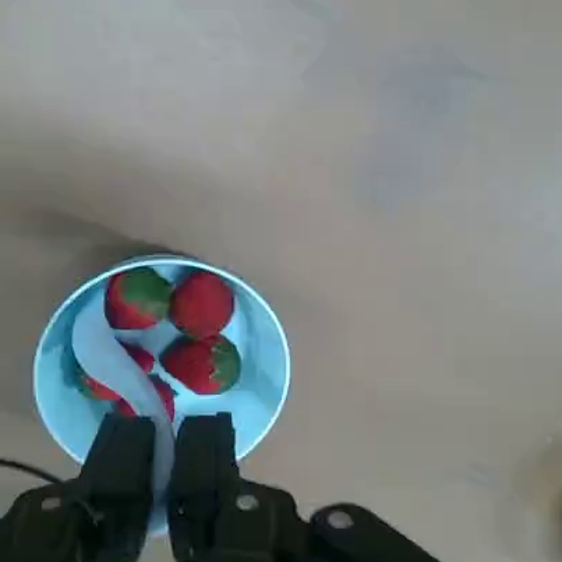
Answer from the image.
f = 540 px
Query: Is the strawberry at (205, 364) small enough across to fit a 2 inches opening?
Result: yes
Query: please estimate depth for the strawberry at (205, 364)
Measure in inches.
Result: 10.5 inches
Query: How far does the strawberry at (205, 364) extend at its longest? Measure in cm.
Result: 3.9 centimeters
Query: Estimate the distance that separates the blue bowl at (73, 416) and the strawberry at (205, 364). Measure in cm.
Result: 6.9 centimeters
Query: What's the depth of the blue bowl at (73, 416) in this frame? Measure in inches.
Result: 10.4 inches
